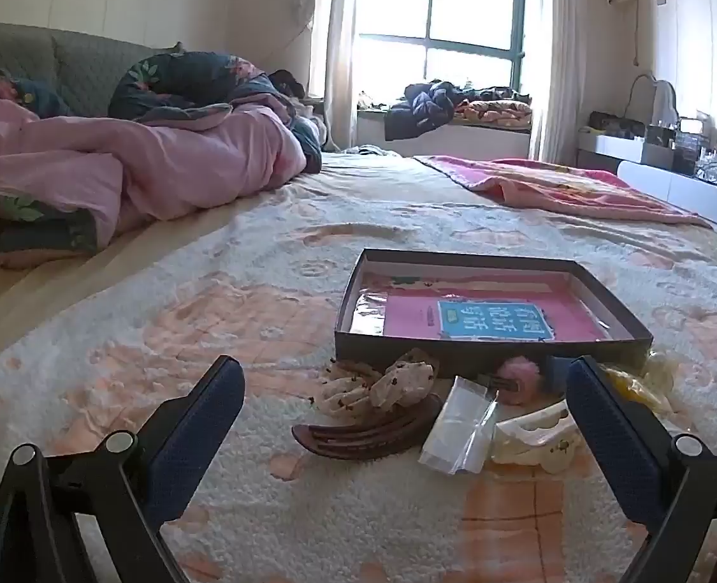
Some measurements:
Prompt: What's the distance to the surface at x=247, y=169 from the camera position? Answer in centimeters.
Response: Close to 87.6 centimeters.

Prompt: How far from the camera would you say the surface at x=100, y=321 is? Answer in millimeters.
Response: That's 376 millimeters.

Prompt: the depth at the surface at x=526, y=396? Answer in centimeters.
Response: The depth is 28.1 centimeters.

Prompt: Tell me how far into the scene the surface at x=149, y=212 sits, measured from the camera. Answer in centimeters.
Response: Looks like 69.9 centimeters.

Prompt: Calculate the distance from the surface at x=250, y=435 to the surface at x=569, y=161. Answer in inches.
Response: It's about 127.6 inches.

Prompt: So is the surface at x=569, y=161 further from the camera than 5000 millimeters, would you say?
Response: no

